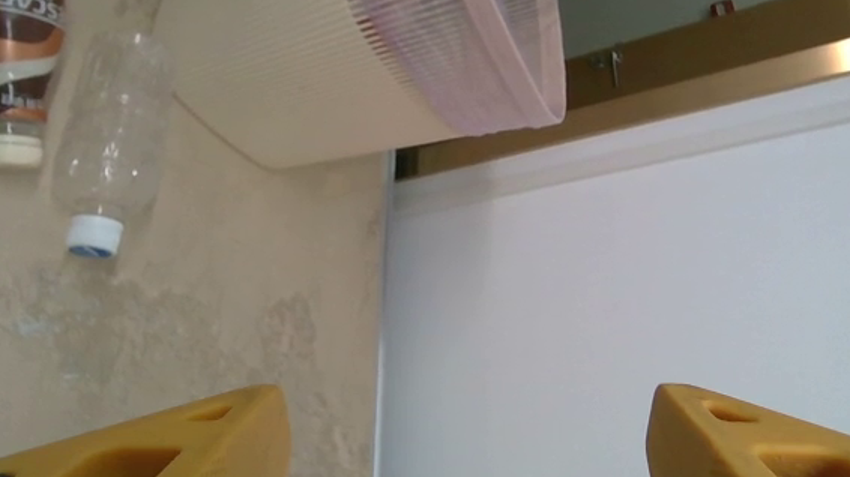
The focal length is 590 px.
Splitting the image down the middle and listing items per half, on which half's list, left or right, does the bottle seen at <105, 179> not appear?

right

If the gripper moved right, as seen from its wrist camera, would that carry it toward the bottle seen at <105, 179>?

no

